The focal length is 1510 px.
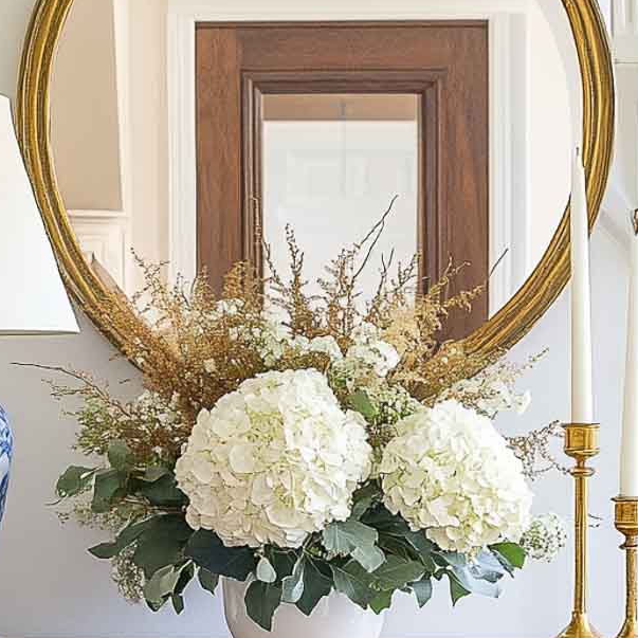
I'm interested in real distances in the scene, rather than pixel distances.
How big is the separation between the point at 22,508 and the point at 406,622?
20.9 inches

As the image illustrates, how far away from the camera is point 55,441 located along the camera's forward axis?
6.57ft

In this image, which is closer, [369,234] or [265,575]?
[265,575]

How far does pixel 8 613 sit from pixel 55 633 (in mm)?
67

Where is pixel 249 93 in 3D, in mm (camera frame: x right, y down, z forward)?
(-90, -291, 1970)

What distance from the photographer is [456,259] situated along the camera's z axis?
6.46ft

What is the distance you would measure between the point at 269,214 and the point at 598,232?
1.44 ft

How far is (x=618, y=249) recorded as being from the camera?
2.03 meters

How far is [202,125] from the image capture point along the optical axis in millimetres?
1967

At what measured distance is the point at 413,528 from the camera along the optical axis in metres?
1.56

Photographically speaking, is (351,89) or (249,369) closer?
(249,369)

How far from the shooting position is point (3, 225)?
159 cm

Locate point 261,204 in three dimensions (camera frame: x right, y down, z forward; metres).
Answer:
(-0.07, -0.15, 1.97)

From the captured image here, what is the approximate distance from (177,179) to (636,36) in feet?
2.08

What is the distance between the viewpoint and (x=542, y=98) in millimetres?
1990

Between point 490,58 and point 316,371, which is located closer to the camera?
point 316,371

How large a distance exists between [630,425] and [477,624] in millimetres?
452

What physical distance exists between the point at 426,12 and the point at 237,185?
33 centimetres

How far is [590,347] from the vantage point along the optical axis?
74.2 inches

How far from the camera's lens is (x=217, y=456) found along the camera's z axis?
1.53 metres

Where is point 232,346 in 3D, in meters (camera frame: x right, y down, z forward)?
(-0.10, 0.03, 1.66)
